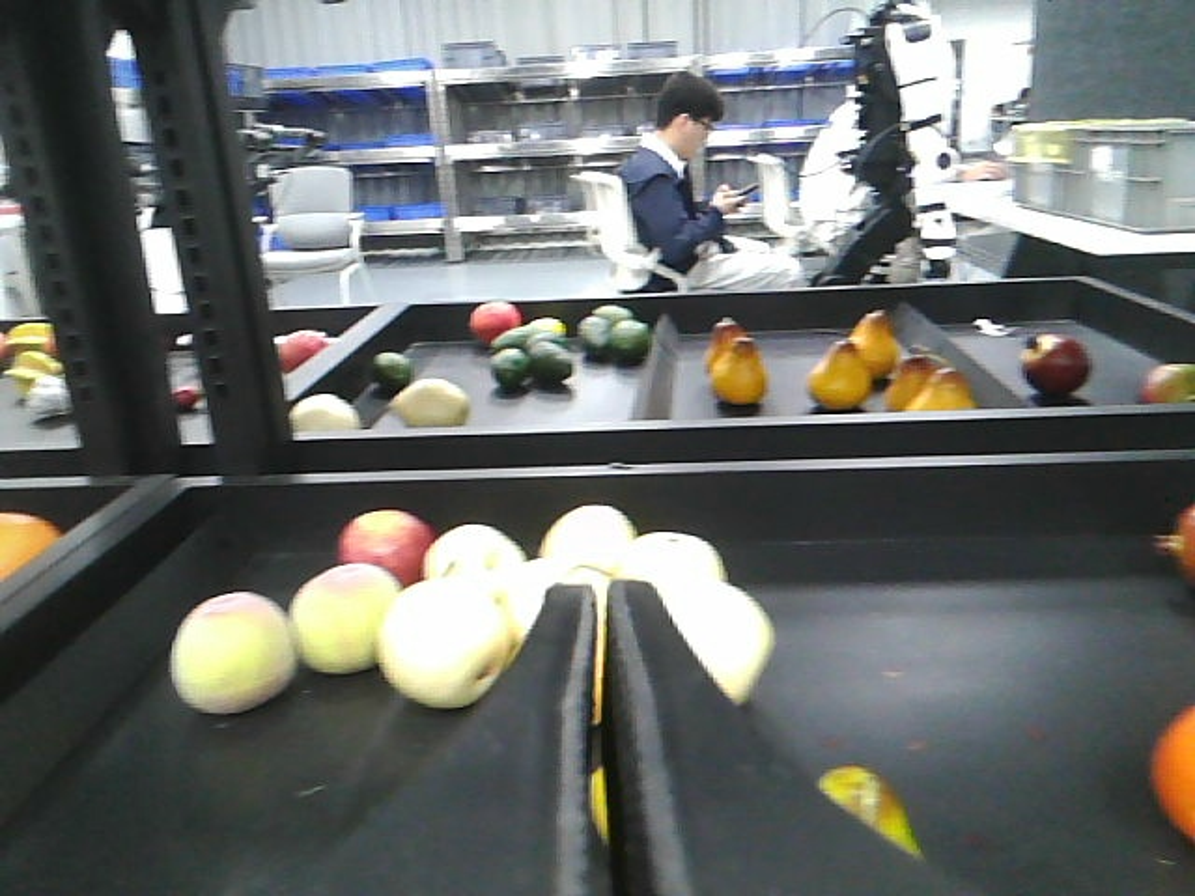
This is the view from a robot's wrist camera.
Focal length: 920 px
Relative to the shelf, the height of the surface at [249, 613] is 0.063 meters.
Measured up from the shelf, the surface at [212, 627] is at 0.063 meters.
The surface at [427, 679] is 0.036 meters above the shelf.
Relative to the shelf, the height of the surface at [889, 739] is 0.000 meters.
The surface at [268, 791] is 0.000 meters above the shelf.
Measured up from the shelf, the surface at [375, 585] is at 0.055 meters.
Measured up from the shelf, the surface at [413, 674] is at 0.038 meters.
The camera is 0.379 meters above the shelf.
